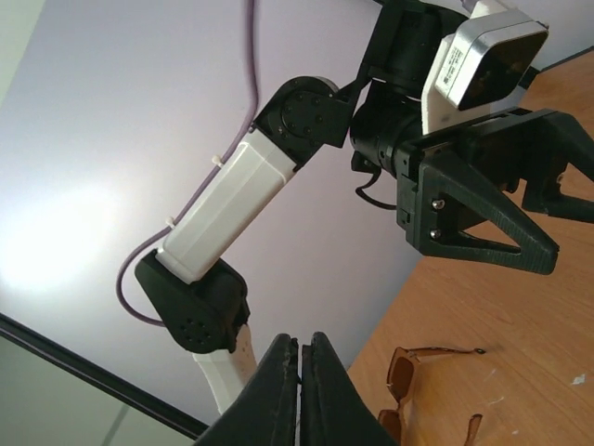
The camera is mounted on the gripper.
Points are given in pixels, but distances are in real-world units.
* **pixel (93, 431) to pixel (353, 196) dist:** 896 mm.
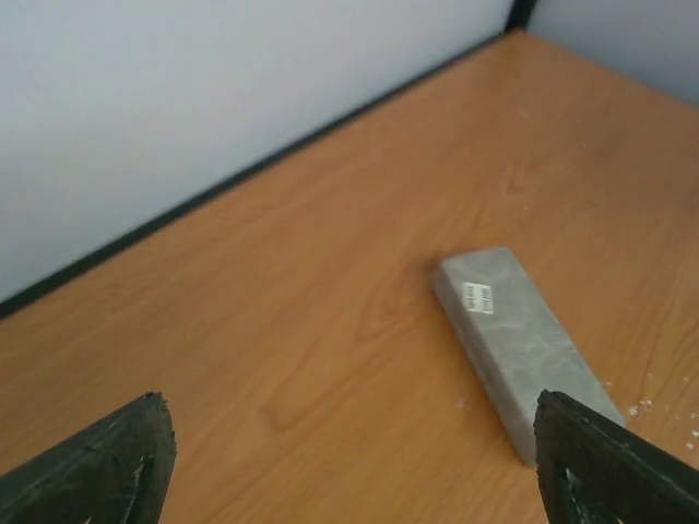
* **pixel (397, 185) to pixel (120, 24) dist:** 265 mm.
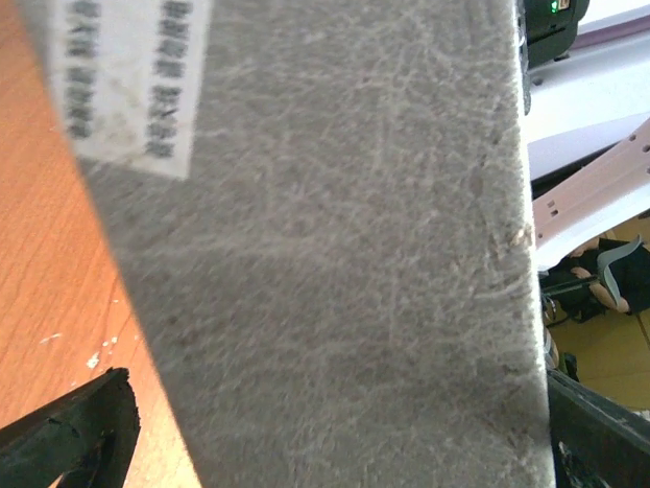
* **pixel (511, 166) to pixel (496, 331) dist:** 28 mm.
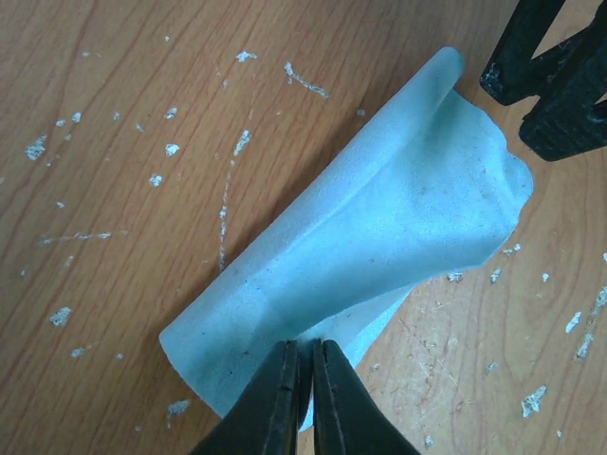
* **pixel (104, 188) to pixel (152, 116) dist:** 30 mm.
